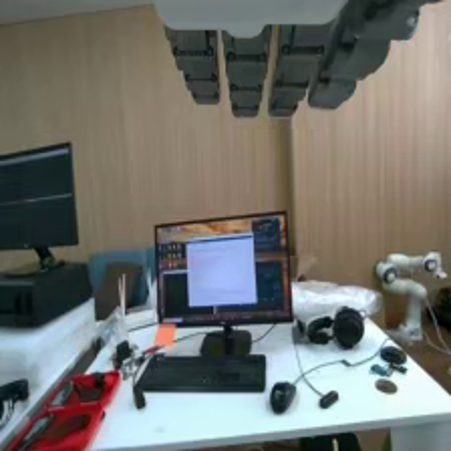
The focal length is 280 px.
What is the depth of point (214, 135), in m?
2.798
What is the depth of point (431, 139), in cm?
261.7
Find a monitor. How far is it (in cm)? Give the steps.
Position in the image: (226, 272)
Opposite edges: (157, 287), (288, 281)
Size in pixels = sqrt((288 - 157)**2 + (287 - 281)**2) = 131 px
Physical size ~ 52.8 cm
Distance = focal length * physical size / size in pixels = 280 * 52.8 / 131 = 112.9 cm
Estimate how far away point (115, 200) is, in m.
2.845
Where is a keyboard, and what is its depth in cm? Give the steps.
Position in the image: (228, 373)
Opposite edges: (143, 373), (264, 373)
Size in pixels = 264 - 143 = 121 px
Physical size ~ 43.2 cm
Distance = focal length * physical size / size in pixels = 280 * 43.2 / 121 = 100.0 cm
